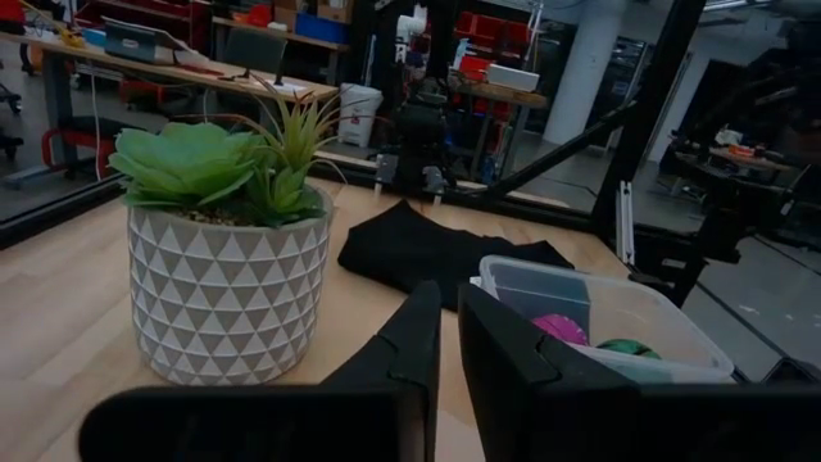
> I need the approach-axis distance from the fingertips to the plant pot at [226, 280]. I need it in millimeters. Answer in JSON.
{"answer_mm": 128}
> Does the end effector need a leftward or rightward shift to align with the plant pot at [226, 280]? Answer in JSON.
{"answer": "left"}
